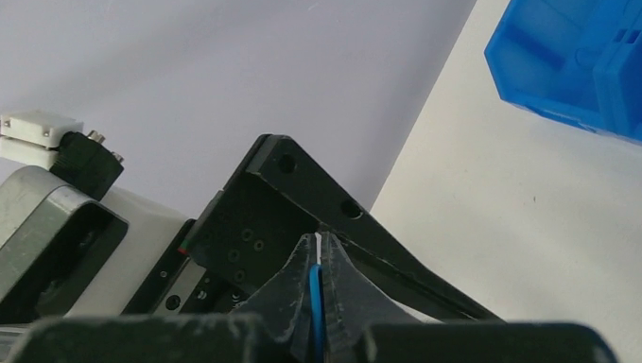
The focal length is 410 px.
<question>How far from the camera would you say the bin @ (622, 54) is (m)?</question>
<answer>0.32 metres</answer>
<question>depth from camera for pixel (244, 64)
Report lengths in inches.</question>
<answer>26 inches</answer>
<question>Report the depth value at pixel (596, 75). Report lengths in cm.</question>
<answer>34 centimetres</answer>
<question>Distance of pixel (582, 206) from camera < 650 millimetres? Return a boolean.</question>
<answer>True</answer>
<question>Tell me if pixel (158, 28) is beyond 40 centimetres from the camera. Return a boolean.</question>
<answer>True</answer>
